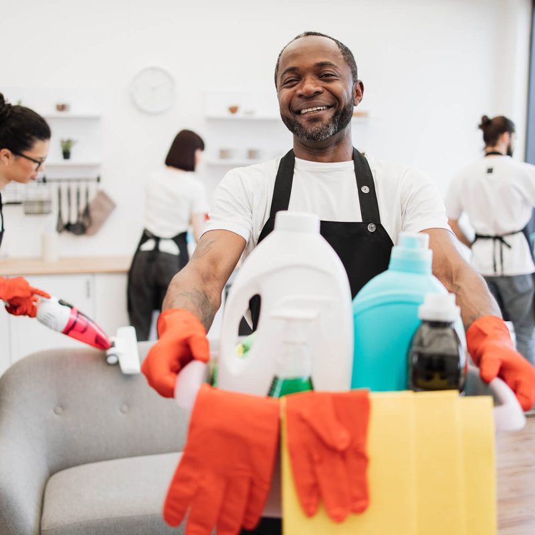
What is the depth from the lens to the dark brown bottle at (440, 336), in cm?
73.2
